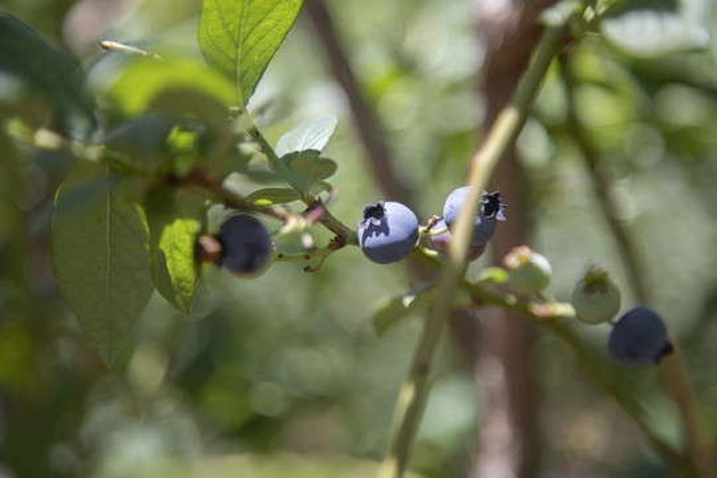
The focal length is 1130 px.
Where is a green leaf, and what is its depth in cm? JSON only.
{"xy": [100, 256], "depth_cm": 22.6}
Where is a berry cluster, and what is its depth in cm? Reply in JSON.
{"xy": [406, 234], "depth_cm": 22.2}
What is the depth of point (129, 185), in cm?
20.4
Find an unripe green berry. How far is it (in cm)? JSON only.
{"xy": [595, 298], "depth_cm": 24.4}
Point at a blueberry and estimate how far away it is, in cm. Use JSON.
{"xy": [639, 337], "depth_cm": 25.2}
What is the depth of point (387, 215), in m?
0.222
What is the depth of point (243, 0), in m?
0.226
